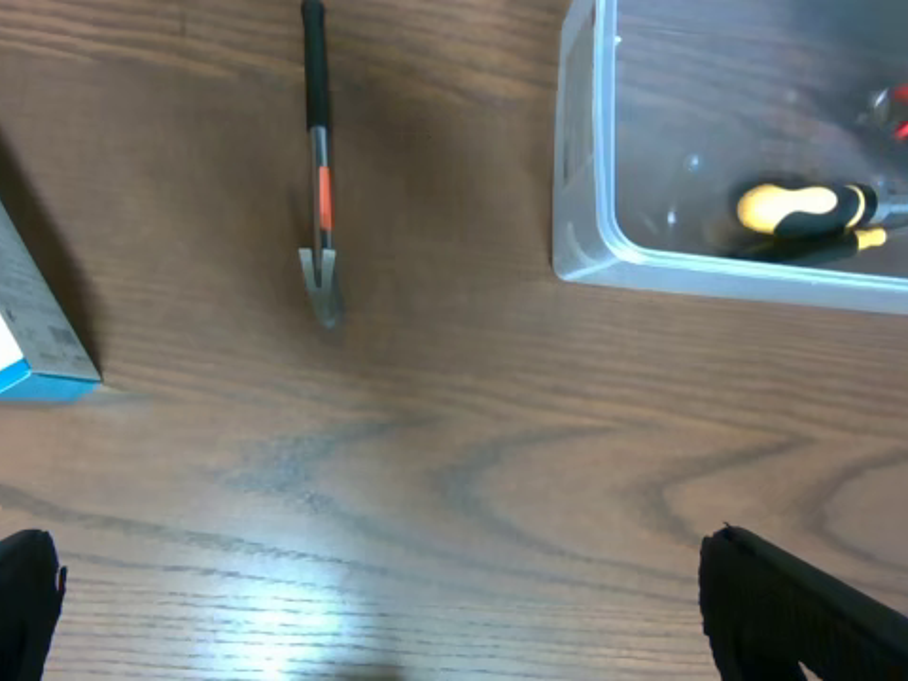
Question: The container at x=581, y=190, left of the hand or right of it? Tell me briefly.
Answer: From what I can see, right.

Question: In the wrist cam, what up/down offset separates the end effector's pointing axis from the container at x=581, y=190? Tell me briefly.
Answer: 0.9 cm up relative to the gripper axis.

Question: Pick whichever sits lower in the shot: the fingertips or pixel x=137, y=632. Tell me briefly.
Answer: Pixel x=137, y=632 is lower in the shot.

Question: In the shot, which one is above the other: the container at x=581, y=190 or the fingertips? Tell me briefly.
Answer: The container at x=581, y=190 appears above the fingertips in the shot.

